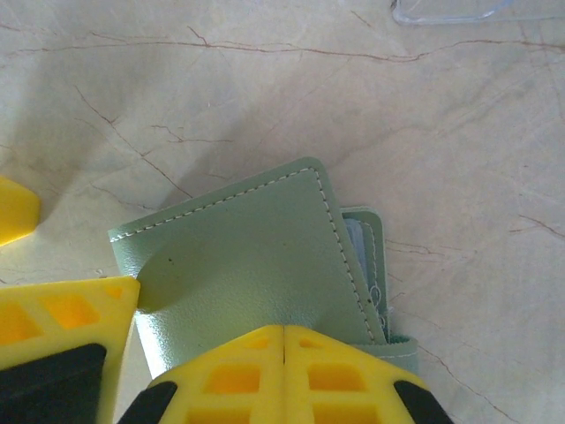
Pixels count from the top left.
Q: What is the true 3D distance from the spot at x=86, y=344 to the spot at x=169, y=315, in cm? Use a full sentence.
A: The estimated distance from the spot at x=169, y=315 to the spot at x=86, y=344 is 3.4 centimeters.
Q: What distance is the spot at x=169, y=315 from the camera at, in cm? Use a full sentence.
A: In this image, the depth of the spot at x=169, y=315 is roughly 9.9 centimeters.
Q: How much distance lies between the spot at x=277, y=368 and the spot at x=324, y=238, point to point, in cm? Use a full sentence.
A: The real-world distance between the spot at x=277, y=368 and the spot at x=324, y=238 is approximately 3.6 centimeters.
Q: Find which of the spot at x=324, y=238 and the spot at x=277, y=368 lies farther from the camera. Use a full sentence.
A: As for the spot at x=324, y=238 and the spot at x=277, y=368, the farther away is the spot at x=324, y=238.
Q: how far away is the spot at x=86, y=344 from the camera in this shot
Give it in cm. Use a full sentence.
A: From the viewpoint of this photo, the spot at x=86, y=344 is 6.5 centimeters away.
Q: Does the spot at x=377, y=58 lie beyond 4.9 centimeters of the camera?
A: yes
